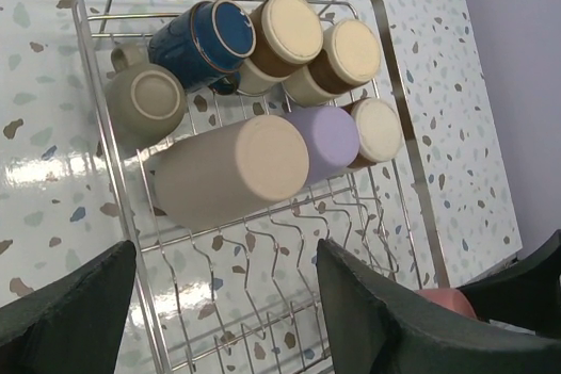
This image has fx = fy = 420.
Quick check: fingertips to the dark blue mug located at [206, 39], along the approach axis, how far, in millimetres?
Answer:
about 219 mm
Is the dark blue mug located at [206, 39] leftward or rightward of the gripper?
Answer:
left
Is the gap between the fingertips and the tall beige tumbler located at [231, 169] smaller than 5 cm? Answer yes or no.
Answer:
no
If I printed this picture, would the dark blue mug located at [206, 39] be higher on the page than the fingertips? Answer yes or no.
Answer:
yes
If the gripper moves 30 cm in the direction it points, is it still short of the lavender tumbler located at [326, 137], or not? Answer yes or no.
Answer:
no
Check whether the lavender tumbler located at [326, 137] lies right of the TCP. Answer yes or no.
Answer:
yes
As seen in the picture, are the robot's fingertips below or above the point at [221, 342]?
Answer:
above
